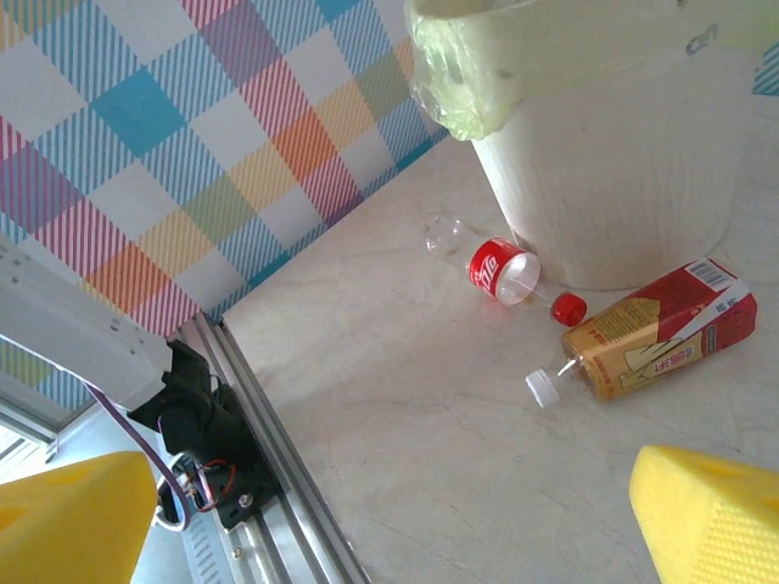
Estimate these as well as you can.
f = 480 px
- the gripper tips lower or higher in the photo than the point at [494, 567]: Higher.
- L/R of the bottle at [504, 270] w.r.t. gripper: Right.
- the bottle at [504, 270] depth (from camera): 49.0 centimetres.
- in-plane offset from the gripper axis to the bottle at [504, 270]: Right by 12.0 centimetres and down by 12.3 centimetres.
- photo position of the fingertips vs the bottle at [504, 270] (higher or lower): Lower.
